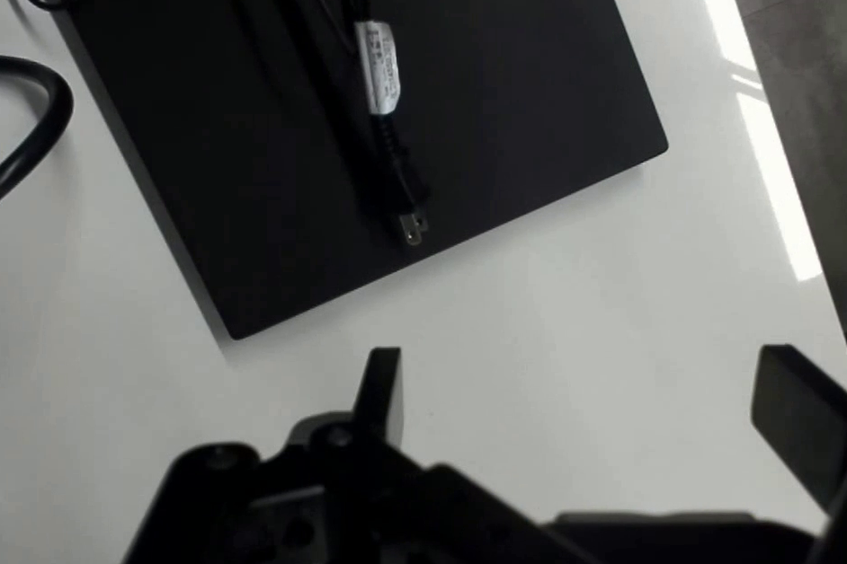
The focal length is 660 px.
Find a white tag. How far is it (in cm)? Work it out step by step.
Position in the image: (371, 30)
Edge pixels: (371, 20), (387, 114)
Size in the image = √((387 - 371)² + (114 - 20)²) = 95 px
Real size ≈ 3.6 cm
Depth = focal length × real size / size in the image = 660 × 3.6 / 95 = 25.0 cm
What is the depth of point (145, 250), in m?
0.314
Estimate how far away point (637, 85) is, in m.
0.310
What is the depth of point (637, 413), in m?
0.342
